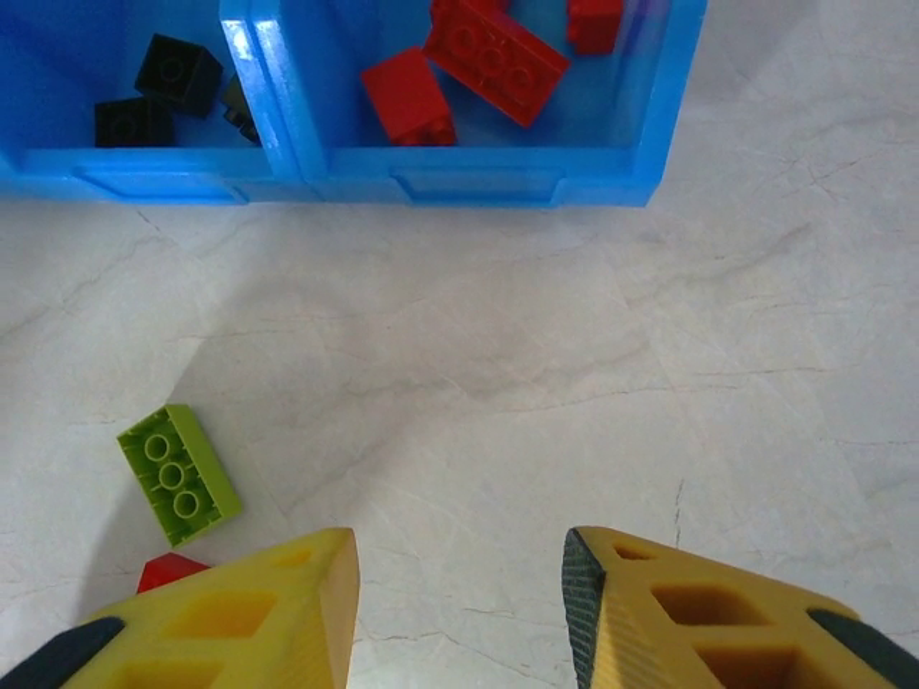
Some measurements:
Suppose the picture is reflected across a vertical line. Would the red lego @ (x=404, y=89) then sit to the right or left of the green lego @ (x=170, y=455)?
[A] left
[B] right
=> A
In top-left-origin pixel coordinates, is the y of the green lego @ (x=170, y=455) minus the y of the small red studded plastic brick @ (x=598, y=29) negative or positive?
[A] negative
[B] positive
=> B
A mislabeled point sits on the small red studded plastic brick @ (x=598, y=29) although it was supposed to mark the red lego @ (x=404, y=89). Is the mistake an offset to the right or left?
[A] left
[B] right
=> B
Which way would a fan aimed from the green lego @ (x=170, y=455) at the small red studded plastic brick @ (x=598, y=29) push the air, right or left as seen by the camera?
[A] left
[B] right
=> B
